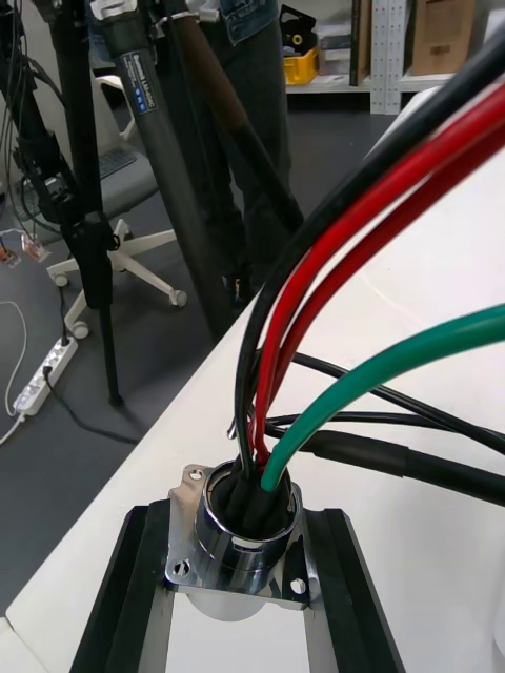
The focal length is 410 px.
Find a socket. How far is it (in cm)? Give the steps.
Location: (37, 391)
Edge pixels: (22, 412), (72, 338)
Span in pixels = √((72 − 22)² + (412 − 338)²) = 89 px
Actual span ≈ 31.2 cm
Distance = focal length × actual span ÷ span in pixels = 410 × 31.2 ÷ 89 = 143.7 cm
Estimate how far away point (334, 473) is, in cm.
28.2
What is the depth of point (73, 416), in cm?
127.9
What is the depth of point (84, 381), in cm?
137.3
